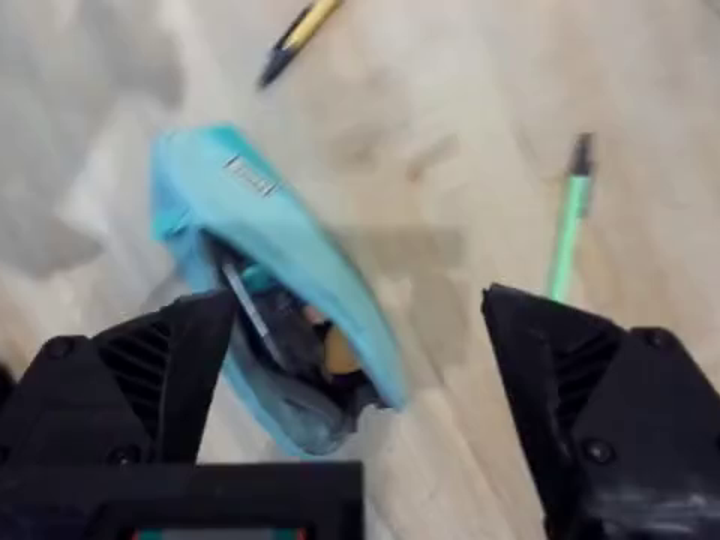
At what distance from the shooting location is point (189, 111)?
1.259ft

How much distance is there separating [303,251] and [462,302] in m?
0.15

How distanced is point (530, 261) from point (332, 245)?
15.8 centimetres

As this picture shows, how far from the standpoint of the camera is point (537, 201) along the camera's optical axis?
0.42 metres

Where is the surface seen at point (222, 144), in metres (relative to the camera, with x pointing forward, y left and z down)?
(0.355, 0.089, -0.082)

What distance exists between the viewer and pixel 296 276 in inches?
12.50

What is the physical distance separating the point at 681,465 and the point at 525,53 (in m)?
0.37

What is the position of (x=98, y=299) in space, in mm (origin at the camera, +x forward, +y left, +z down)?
(392, 188, 21)

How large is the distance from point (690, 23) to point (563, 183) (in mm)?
157

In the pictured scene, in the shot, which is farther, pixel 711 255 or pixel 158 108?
pixel 711 255

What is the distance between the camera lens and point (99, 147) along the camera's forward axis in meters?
0.38

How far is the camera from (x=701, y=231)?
44.3 centimetres

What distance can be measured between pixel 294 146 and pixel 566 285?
0.24 metres

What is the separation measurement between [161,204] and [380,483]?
0.27m

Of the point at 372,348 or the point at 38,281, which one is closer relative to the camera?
the point at 372,348

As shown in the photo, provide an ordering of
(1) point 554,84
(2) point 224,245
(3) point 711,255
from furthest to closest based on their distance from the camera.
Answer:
(3) point 711,255
(1) point 554,84
(2) point 224,245

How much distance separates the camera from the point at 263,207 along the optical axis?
0.34m

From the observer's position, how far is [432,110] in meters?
0.41

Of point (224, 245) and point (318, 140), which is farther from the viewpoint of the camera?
point (318, 140)

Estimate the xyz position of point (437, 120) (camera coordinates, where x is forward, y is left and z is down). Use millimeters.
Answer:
(406, -57, -111)

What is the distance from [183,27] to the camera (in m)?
0.38

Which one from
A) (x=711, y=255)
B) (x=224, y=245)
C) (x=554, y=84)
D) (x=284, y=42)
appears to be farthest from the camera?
(x=711, y=255)

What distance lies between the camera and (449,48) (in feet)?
1.31
